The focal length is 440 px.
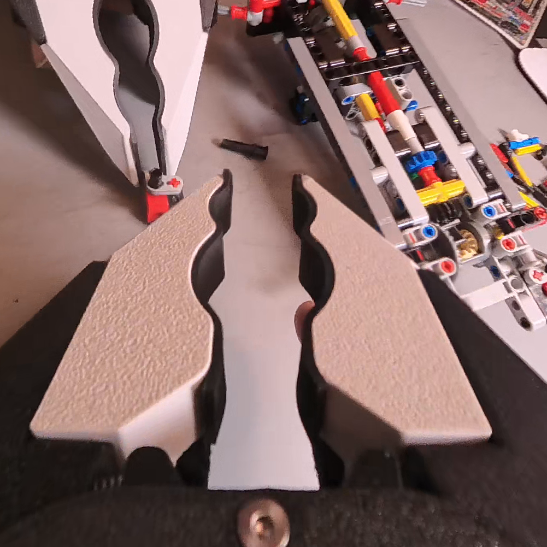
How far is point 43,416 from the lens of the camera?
67 mm

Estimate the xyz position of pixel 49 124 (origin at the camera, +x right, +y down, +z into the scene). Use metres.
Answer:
(-0.105, -0.070, 0.196)

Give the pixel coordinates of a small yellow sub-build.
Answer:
(536, 165)

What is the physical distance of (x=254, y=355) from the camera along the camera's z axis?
0.603 feet

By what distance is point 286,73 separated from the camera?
0.262m

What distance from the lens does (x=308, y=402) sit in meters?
0.081

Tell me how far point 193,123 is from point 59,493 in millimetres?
196

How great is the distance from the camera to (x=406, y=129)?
0.653 feet

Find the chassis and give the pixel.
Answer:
(383, 115)

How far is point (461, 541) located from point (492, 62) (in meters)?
0.393

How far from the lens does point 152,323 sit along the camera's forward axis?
3.22 inches

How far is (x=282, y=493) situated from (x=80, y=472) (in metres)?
0.027

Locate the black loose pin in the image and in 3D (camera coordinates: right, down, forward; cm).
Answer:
[244, 148], at (-1.6, -6.5, 22.0)

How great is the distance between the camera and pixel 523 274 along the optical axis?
195mm

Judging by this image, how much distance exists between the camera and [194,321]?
0.082 metres

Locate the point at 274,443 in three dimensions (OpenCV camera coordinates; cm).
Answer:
(0.0, 6.1, 17.2)
